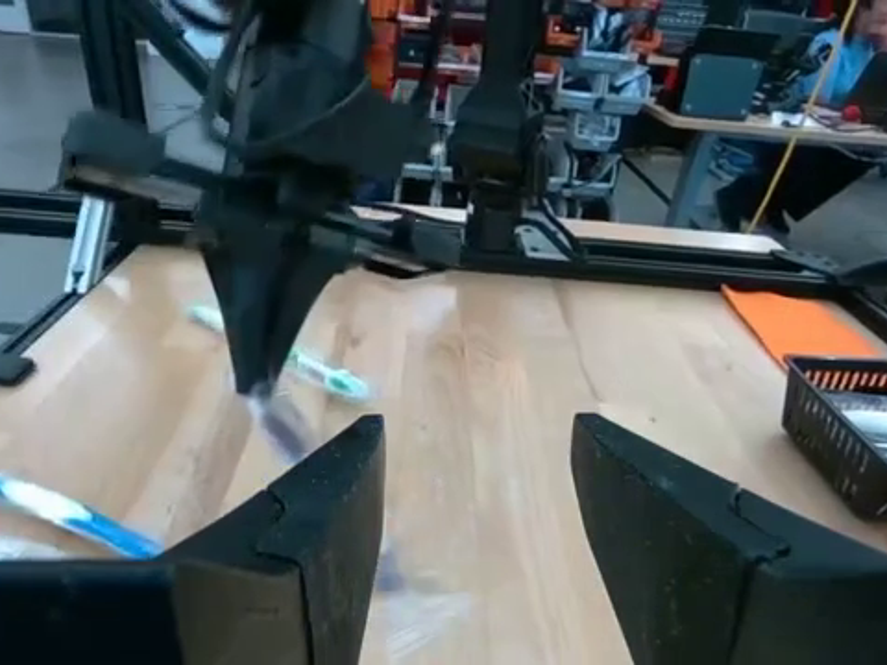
Question: Do we move right or left to line up with the toothbrush seen at 23,495?
Answer: left

Question: Please estimate how far the toothbrush seen at 23,495 lies ahead of the gripper tips along its pointing axis. Report lengths in centimetres. Digits only.
Answer: 16.5

Question: How much do I need to move up or down, in my own frame, to center the gripper on the toothbrush seen at 23,495 (centimetres)?
Answer: 13.3 down

